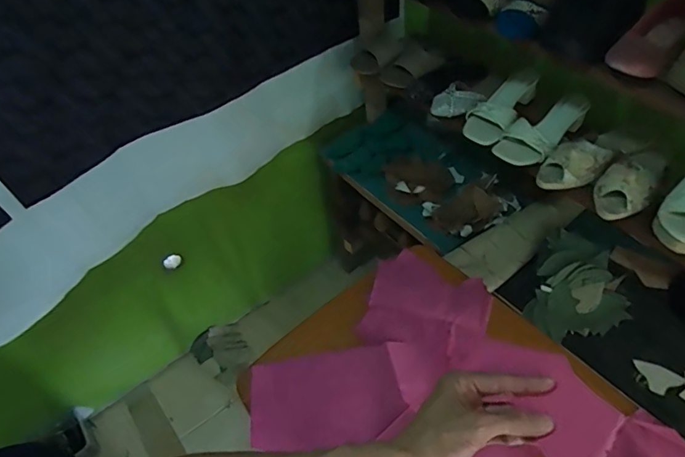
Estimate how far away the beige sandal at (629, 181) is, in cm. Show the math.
Edge pixels: (599, 216), (660, 154)
Actual size ≈ 15.8 cm
Size in the image = √((660 − 599)² + (216 − 154)²) = 87 px
Focal length ≈ 470 px
Distance from the camera = focal length × actual size ÷ size in the image = 470 × 15.8 ÷ 87 = 85.4 cm
